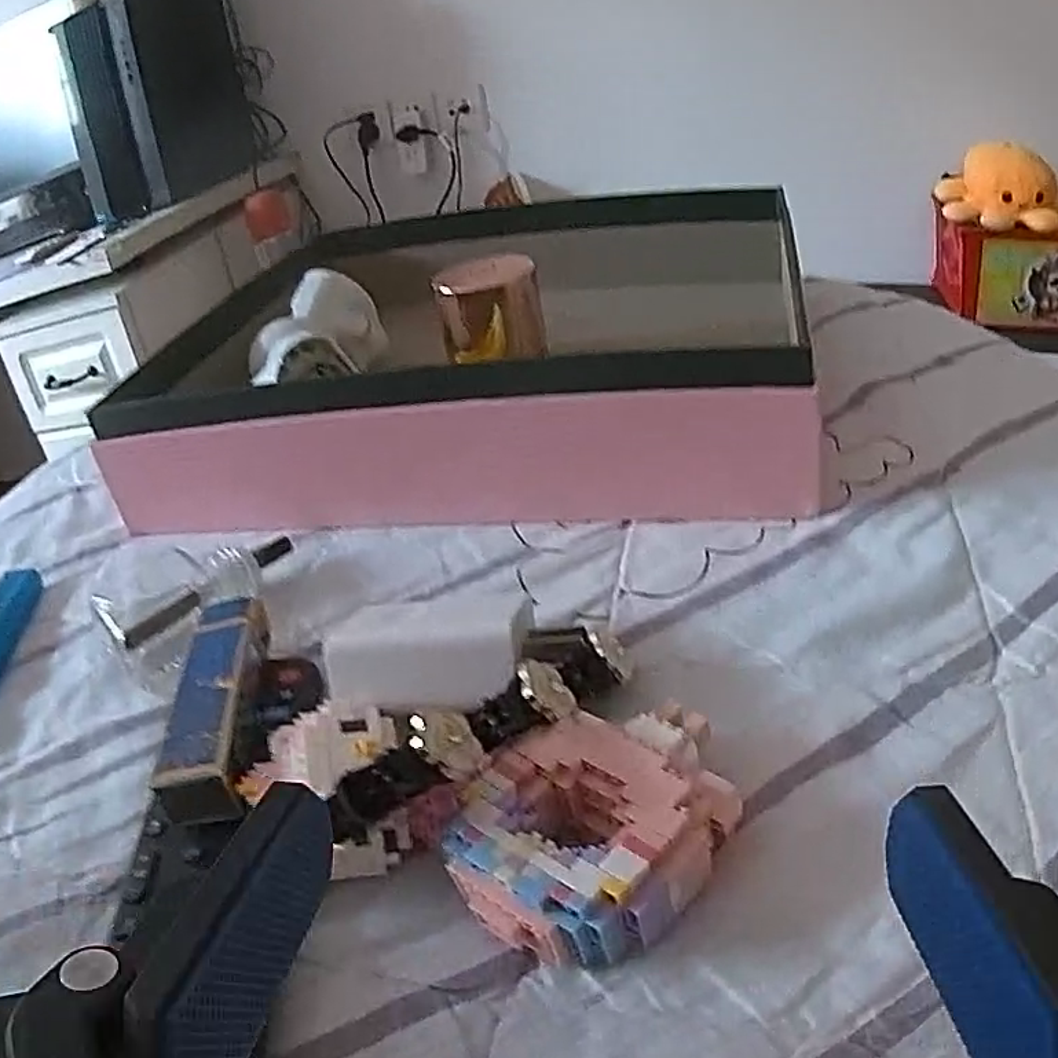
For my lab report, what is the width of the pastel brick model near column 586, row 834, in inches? I'd put it at 2.3 in.
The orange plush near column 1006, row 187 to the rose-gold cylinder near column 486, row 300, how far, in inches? I get 39.2 in.
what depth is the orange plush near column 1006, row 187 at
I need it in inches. I'd say 39.4 in.
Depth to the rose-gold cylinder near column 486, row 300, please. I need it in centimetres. The depth is 33.9 cm.
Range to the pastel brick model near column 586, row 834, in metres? Around 0.161 m.
